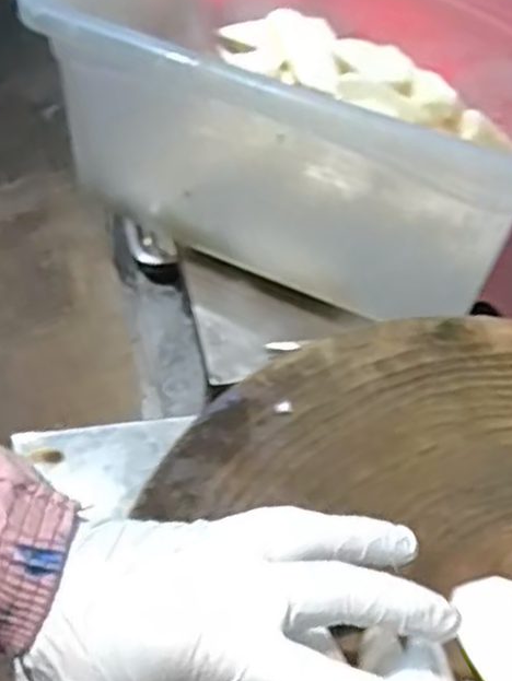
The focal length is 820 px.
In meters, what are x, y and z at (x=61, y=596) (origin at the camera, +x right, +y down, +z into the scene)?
(-0.071, 0.094, 0.298)

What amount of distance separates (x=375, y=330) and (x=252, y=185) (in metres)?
0.148

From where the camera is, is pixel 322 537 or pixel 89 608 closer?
pixel 89 608

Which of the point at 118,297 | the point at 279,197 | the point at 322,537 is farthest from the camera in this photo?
the point at 118,297

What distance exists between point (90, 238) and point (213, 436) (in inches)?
54.44

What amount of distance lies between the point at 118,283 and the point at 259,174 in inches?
41.33

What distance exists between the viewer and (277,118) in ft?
1.631

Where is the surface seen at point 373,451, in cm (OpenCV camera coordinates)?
(6.2, 5.9, 43.4)

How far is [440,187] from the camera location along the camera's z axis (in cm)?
48.1

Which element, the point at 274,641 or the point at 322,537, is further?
the point at 322,537

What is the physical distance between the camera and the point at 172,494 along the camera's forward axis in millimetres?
406

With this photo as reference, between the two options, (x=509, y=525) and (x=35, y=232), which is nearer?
(x=509, y=525)

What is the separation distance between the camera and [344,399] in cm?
45.4

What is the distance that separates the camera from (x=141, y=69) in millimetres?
532

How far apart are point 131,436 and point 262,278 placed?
0.154 metres

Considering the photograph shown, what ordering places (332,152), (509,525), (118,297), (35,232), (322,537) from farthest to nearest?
(35,232) > (118,297) > (332,152) > (509,525) > (322,537)

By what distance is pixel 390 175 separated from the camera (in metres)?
0.497

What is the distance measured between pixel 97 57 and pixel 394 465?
326 mm

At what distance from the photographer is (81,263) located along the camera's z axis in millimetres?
1744

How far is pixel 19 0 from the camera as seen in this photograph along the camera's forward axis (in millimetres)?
512

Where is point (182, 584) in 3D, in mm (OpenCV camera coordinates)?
(-28, 93, 309)

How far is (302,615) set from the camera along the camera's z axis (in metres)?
0.302

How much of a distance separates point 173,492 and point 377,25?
0.480 m
